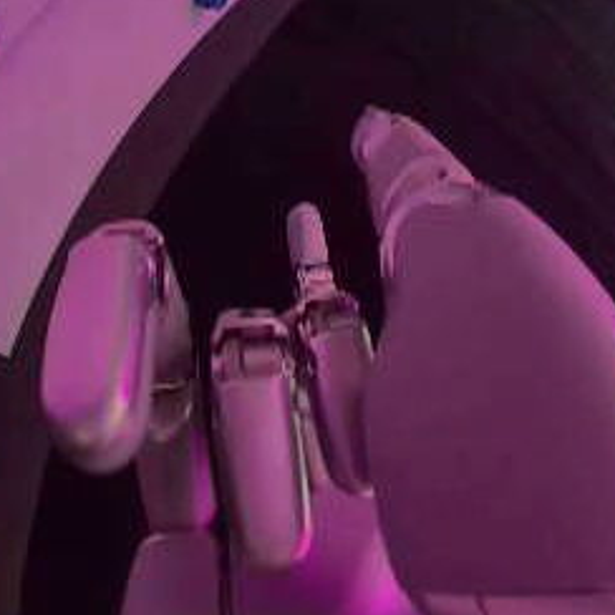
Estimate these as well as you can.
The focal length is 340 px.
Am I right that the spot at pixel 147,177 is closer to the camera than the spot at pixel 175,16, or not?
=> No.
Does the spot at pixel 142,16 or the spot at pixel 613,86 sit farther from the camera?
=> The spot at pixel 613,86.
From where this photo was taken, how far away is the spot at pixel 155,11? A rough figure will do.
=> 18cm.
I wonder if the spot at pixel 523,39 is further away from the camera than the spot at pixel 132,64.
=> Yes.
